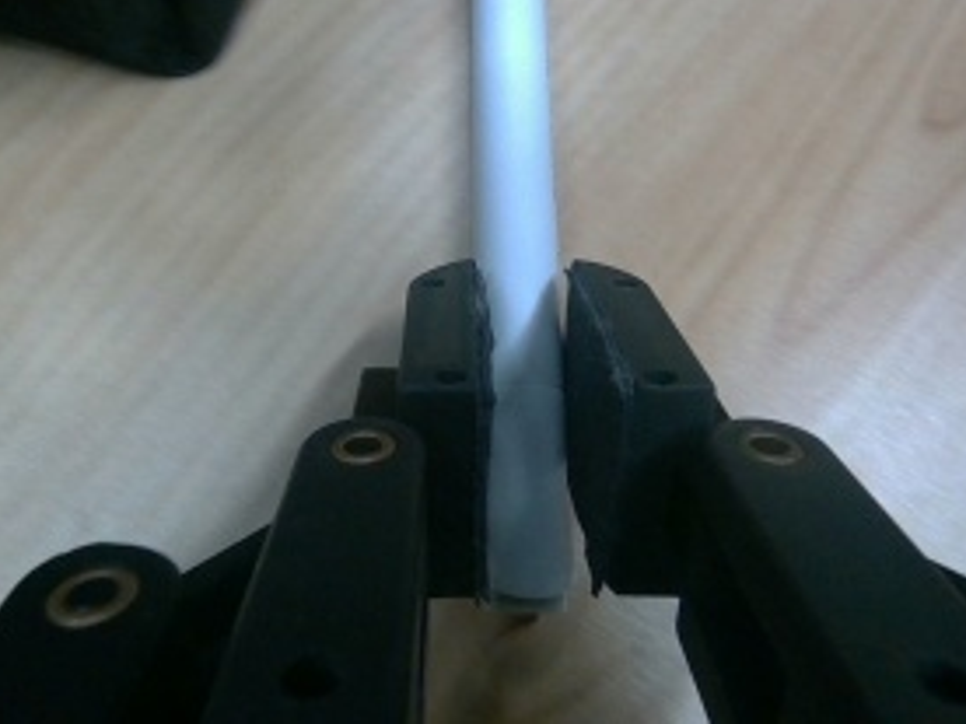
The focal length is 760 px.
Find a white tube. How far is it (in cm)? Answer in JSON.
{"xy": [509, 64], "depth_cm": 11.5}
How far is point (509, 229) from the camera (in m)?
0.098
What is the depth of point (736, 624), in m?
0.066
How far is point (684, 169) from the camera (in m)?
0.127
